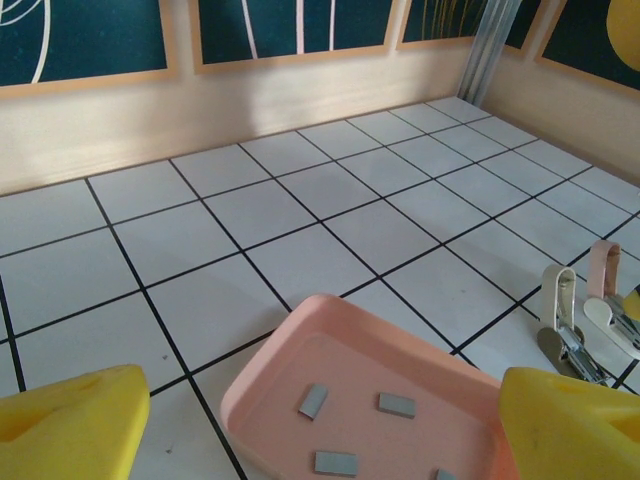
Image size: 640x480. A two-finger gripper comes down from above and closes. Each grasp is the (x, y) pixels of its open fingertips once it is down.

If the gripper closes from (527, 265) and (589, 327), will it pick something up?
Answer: Yes

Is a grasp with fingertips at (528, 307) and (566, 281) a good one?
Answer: Yes

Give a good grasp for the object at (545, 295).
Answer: [[542, 370], [595, 337]]

